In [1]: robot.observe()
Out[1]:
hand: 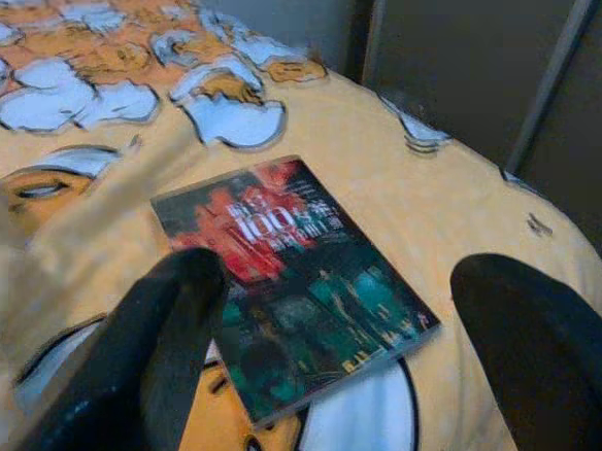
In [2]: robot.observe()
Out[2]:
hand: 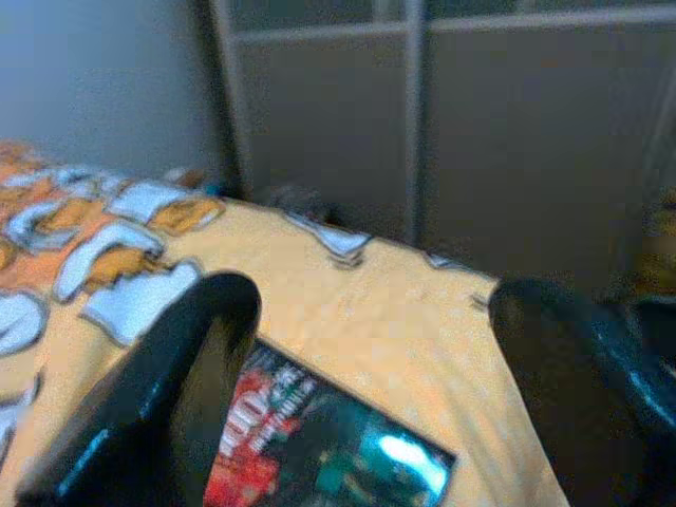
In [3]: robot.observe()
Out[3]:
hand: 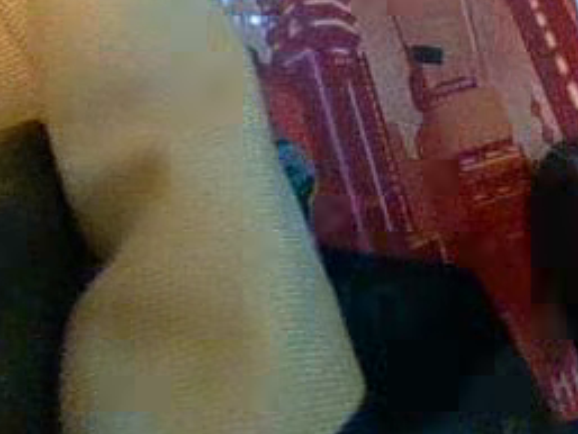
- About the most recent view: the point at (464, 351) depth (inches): 4
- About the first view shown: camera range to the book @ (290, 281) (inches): 11
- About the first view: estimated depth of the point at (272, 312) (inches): 11
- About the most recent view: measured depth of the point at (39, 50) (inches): 3
